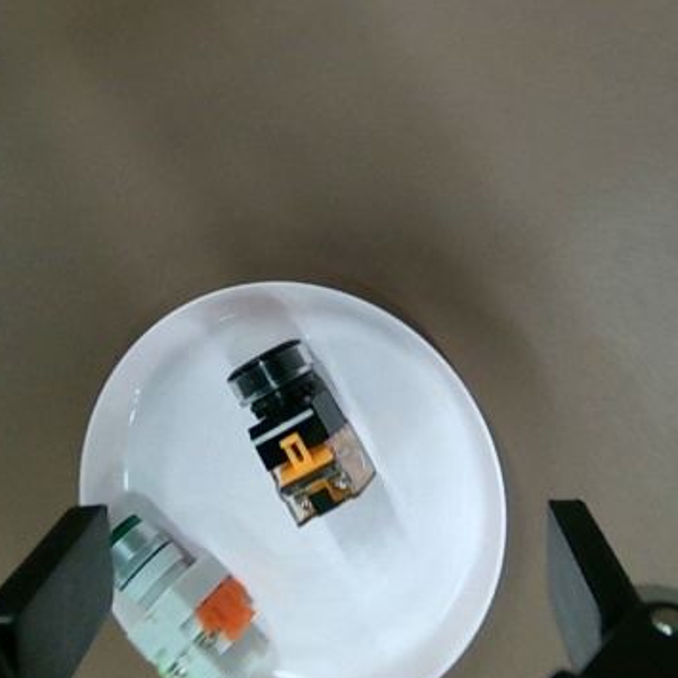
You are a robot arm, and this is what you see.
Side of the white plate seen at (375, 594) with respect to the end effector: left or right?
Right
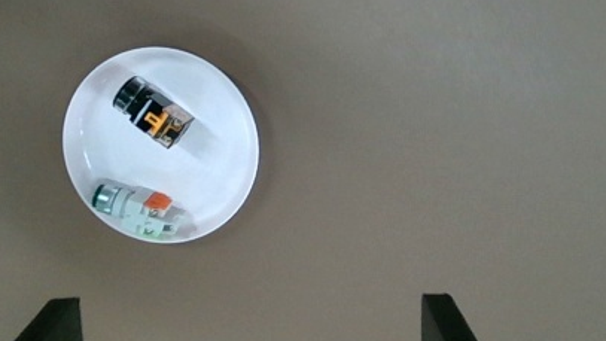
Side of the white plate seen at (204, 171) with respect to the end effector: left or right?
Left
